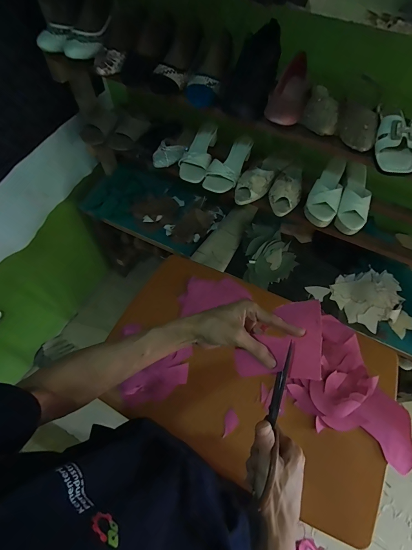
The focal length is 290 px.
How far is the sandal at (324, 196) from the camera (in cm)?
80.6
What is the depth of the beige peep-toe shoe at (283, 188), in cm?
84.1
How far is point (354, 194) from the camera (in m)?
0.764
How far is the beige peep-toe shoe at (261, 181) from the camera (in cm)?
85.2
